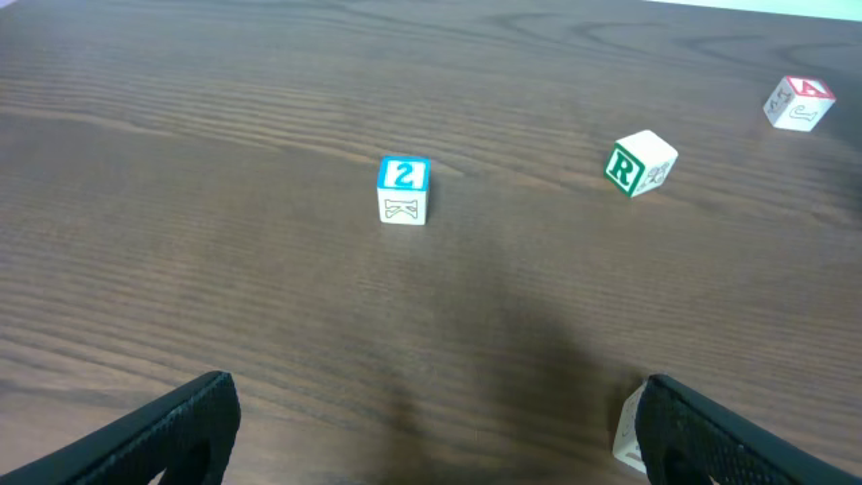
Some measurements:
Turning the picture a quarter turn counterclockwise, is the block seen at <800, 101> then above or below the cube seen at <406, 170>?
Above
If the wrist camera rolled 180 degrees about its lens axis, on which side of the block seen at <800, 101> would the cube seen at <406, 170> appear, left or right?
Right
